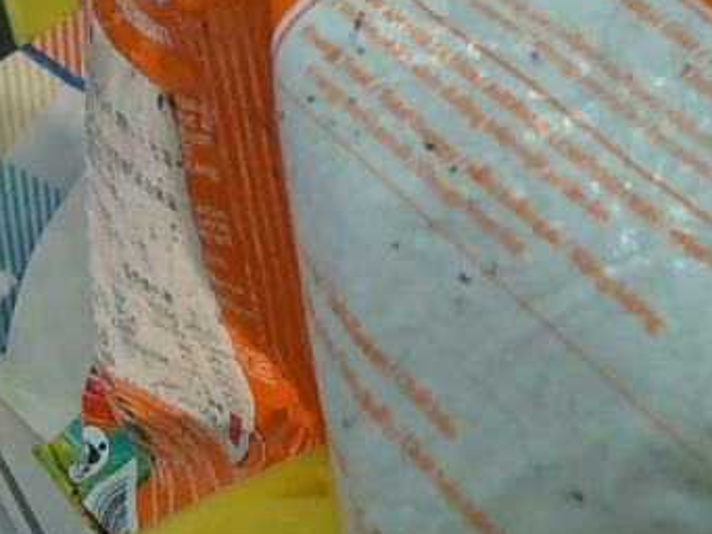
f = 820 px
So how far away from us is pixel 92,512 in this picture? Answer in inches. 5.5 in.
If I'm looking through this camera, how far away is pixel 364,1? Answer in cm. 6.0 cm.
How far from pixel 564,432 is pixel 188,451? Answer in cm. 8.3 cm.
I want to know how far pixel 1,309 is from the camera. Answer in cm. 75.0 cm.
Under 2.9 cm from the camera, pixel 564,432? No.
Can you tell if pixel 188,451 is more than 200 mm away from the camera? No.
